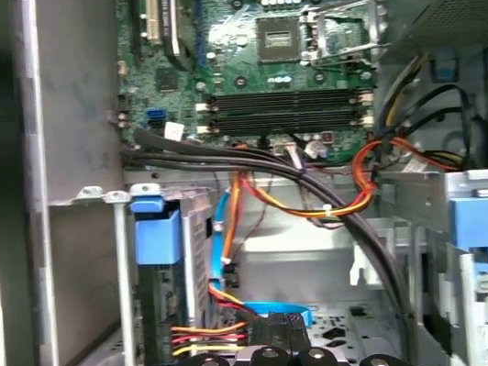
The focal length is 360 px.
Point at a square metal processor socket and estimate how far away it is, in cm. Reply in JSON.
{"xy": [279, 34], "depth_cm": 34.1}
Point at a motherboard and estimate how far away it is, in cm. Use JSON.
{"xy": [234, 56], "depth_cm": 34.6}
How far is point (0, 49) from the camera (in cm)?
19.7
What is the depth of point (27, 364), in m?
0.202
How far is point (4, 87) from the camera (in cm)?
19.8
